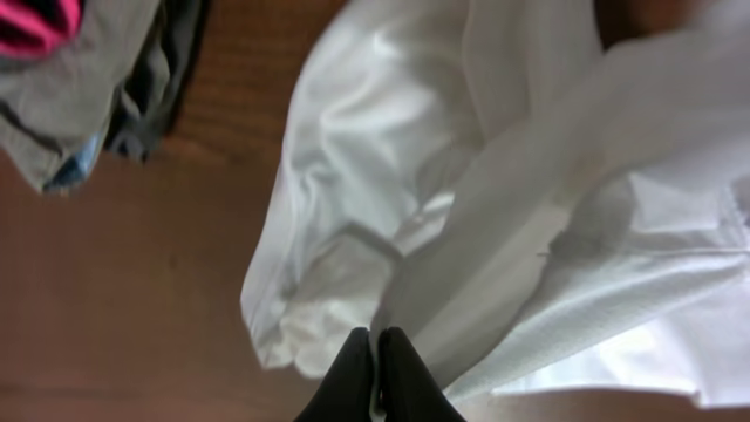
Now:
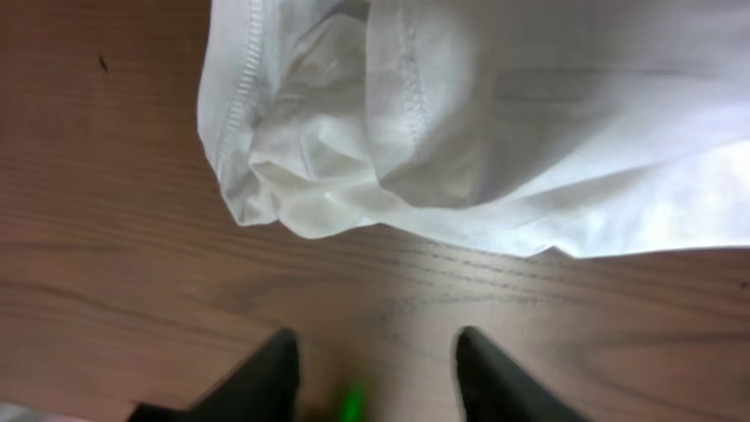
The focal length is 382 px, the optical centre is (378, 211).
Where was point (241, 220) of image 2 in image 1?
[266, 363]
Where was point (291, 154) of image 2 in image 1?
[311, 320]
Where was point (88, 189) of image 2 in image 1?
[139, 334]
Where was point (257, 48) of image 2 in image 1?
[289, 248]
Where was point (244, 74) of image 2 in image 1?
[279, 264]
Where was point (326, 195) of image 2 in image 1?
[328, 345]
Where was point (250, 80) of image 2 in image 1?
[282, 268]
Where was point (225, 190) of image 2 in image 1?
[256, 341]
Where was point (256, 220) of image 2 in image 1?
[276, 363]
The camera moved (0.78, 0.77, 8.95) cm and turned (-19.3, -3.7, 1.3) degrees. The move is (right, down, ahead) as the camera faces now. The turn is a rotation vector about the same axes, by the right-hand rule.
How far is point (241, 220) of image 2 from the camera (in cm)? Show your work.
Match in image 1: (266, 363)
Lens distortion: small
Without the rotation = (266, 363) rotated by (19.3, 3.7, -1.3) degrees = (301, 228)
Disparity in x = 301 - 241 = 60 px
Pixels from centre = 301 - 378 = -77 px
Depth = (focal length * move right - pixels from centre * move ahead) / disparity = (382 * 0.78 - (-77) * 8.95) / 60 = (297.96 - (-689.15)) / 60 = 987.11 / 60 = 16.5 cm
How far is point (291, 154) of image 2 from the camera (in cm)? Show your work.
Match in image 1: (311, 320)
Lens distortion: small
Without the rotation = (311, 320) rotated by (19.3, 3.7, -1.3) degrees = (339, 189)
Disparity in x = 339 - 291 = 48 px
Pixels from centre = 339 - 378 = -39 px
Depth = (focal length * move right - pixels from centre * move ahead) / disparity = (382 * 0.78 - (-39) * 8.95) / 48 = (297.96 - (-349.05)) / 48 = 647.01 / 48 = 13.5 cm
